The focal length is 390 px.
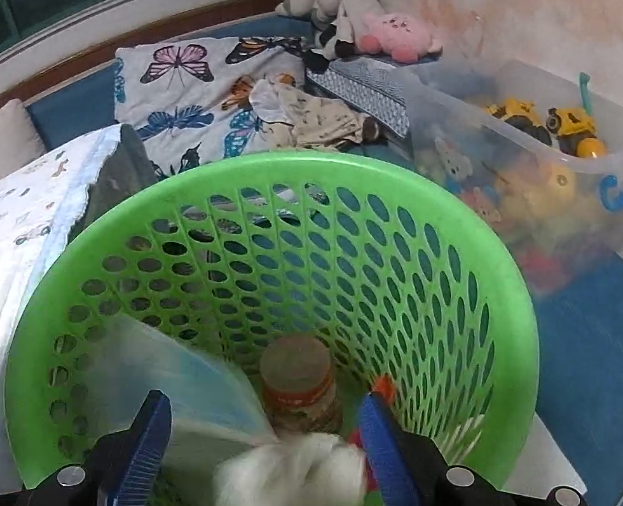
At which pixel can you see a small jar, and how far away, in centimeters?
(298, 379), 28.4 centimeters

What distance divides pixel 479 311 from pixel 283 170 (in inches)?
6.41

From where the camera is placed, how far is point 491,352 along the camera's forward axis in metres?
0.17

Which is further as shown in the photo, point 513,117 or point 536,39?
point 536,39

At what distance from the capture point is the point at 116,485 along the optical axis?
0.06 m

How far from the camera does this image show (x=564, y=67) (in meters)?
0.57

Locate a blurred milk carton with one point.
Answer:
(192, 392)

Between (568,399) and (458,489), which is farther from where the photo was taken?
(568,399)

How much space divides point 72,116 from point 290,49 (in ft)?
2.40

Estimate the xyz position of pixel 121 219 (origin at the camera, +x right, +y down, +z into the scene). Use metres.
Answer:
(-0.127, -0.025, 0.242)

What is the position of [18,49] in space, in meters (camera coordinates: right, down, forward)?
(-1.385, -1.081, 1.344)

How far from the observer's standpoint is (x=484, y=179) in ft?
1.80

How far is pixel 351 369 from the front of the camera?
0.38 metres

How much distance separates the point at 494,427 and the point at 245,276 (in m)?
0.24

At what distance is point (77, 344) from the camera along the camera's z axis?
199 mm

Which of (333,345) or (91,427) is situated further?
(333,345)

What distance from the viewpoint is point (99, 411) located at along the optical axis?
18.4 centimetres

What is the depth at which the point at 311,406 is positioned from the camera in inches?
11.43

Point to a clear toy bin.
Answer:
(548,157)

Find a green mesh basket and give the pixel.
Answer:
[510, 271]

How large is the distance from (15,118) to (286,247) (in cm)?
117.5
